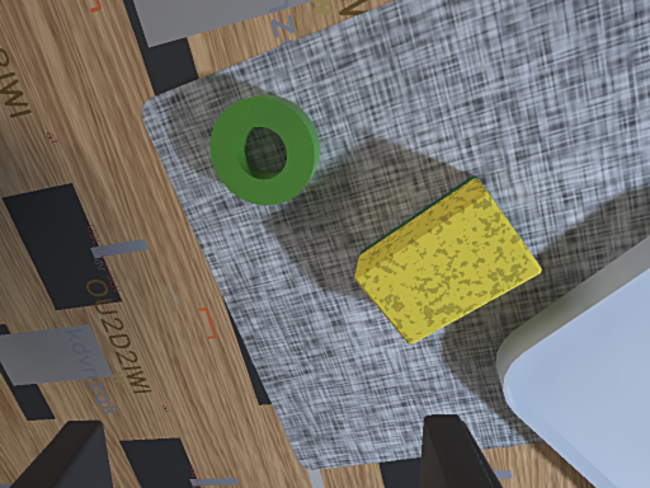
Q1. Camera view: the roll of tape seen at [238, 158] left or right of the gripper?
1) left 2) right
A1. 1) left

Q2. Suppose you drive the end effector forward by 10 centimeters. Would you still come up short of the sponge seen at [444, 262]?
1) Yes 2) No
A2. 1) Yes

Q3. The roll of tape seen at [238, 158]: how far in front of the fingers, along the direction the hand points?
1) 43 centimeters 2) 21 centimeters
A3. 2) 21 centimeters

